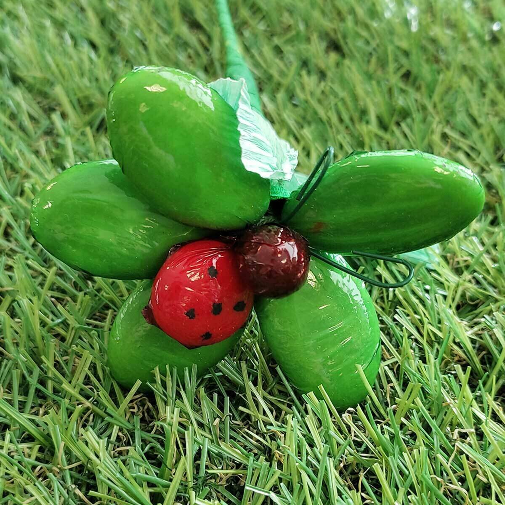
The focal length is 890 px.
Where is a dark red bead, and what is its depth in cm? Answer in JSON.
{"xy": [272, 260], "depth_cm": 12.8}
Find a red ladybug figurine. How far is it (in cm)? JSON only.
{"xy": [201, 294], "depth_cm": 12.9}
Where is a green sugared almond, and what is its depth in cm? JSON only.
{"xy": [388, 203], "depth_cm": 12.8}
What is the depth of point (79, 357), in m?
0.16
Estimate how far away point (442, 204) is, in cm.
12.6
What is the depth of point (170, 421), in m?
0.14
